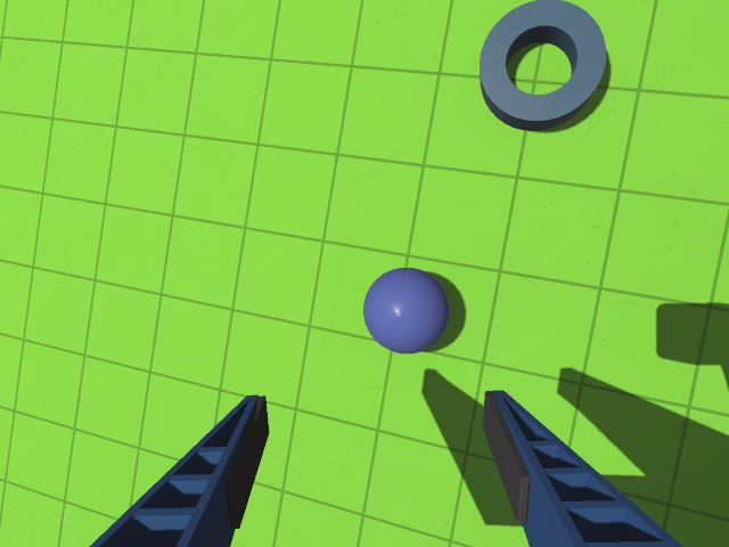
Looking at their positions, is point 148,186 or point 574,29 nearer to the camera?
point 574,29

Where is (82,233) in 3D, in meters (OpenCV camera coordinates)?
(-0.179, -0.026, 0.325)

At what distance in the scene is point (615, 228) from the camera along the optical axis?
0.821 feet

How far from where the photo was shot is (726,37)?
0.24 metres

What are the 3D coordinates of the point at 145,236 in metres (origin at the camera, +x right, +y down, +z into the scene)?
(-0.135, -0.023, 0.314)

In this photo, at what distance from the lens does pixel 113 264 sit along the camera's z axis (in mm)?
320

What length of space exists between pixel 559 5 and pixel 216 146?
0.641 ft

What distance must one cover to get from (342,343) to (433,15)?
0.18 metres

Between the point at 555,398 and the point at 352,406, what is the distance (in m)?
0.11

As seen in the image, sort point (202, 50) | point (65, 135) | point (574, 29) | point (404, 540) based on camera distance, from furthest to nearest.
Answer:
point (65, 135), point (202, 50), point (404, 540), point (574, 29)

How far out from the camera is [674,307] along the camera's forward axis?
9.63 inches

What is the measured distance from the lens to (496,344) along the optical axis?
26.5 cm

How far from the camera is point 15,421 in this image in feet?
1.12

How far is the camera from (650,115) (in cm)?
24.6

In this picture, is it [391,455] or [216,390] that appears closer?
[391,455]

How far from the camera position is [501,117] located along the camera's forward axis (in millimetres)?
257

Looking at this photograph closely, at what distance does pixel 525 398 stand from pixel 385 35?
8.09 inches
